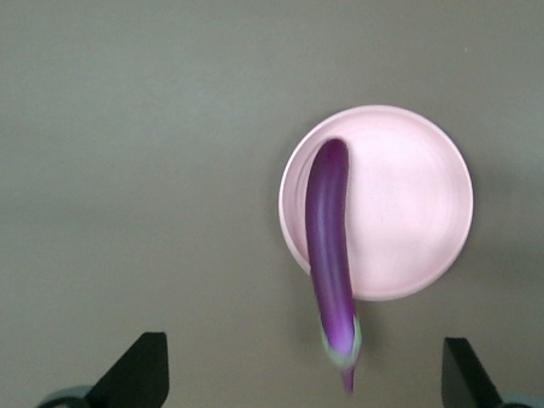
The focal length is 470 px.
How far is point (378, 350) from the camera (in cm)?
52.1
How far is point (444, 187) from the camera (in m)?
0.491
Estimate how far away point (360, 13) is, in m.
0.485
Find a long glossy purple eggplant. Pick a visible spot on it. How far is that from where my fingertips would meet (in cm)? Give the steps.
Where the fingertips would meet: pixel (306, 364), depth ≈ 16.4 cm
Long glossy purple eggplant: pixel (327, 181), depth ≈ 45.5 cm
Ahead = object depth − fingertip depth = 45.5 − 16.4 = 29.1 cm
Right of the fingertips ≈ 0.3 cm
Down from the fingertips ≈ -6.8 cm
Distance = √(ahead² + right² + down²) = √(29.1² + 0.3² + (-6.8)²) = 29.9 cm
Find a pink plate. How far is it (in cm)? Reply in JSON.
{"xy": [410, 197], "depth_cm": 49.8}
